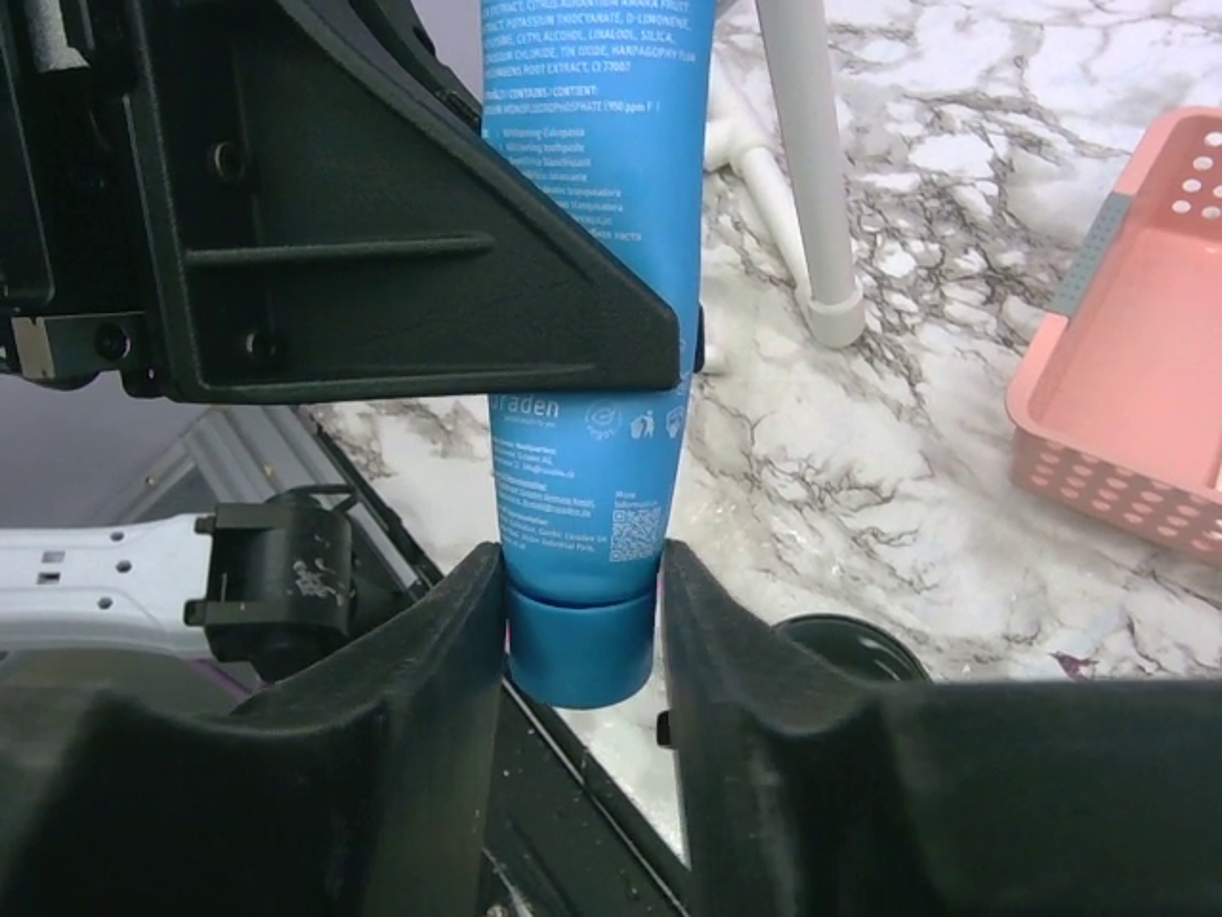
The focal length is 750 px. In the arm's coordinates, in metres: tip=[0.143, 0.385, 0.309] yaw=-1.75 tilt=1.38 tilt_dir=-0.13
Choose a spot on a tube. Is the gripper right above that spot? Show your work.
Tube: at (596, 85)
Going straight down, the gripper lands at: (587, 562)
Gap right in the image ≈ 0.026 m
Gap up in the image ≈ 0.044 m
Image right, in the arm's axes = (cos(yaw), sin(yaw)) = (cos(-1.75), sin(-1.75)) = (-0.178, -0.984)
Image up, in the arm's axes = (-sin(yaw), cos(yaw)) = (0.984, -0.178)
Move = gap right · image right + gap up · image up = 0.026 · (-0.178, -0.984) + 0.044 · (0.984, -0.178) = (0.039, -0.033) m
Target = tip + move = (0.143, 0.385) + (0.039, -0.033) = (0.182, 0.352) m
Distance to move = √(0.039² + (-0.033)²) = 0.051 m
Lined up (within 0.02 m)? 0.051 ≥ 0.02, so no
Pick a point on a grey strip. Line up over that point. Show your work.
Grey strip: at (1110, 218)
Going straight down, the gripper lands at: (587, 562)
Gap right in the image ≈ 0.207 m
Gap up in the image ≈ 0.231 m
Image right, in the arm's axes = (cos(yaw), sin(yaw)) = (cos(-1.75), sin(-1.75)) = (-0.178, -0.984)
Image up, in the arm's axes = (-sin(yaw), cos(yaw)) = (0.984, -0.178)
Move = gap right · image right + gap up · image up = 0.207 · (-0.178, -0.984) + 0.231 · (0.984, -0.178) = (0.190, -0.245) m
Target = tip + move = (0.143, 0.385) + (0.190, -0.245) = (0.333, 0.140) m
Distance to move = √(0.190² + (-0.245)²) = 0.310 m
Already lined up (within 0.02 m)? 0.310 ≥ 0.02, so no
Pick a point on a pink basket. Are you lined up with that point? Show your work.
Pink basket: at (1114, 402)
Going straight down, the gripper lands at: (587, 562)
Gap right in the image ≈ 0.209 m
Gap up in the image ≈ 0.171 m
Image right, in the arm's axes = (cos(yaw), sin(yaw)) = (cos(-1.75), sin(-1.75)) = (-0.178, -0.984)
Image up, in the arm's axes = (-sin(yaw), cos(yaw)) = (0.984, -0.178)
Move = gap right · image right + gap up · image up = 0.209 · (-0.178, -0.984) + 0.171 · (0.984, -0.178) = (0.131, -0.236) m
Target = tip + move = (0.143, 0.385) + (0.131, -0.236) = (0.274, 0.149) m
Distance to move = √(0.131² + (-0.236)²) = 0.270 m
Lined up (within 0.02 m)? 0.270 ≥ 0.02, so no
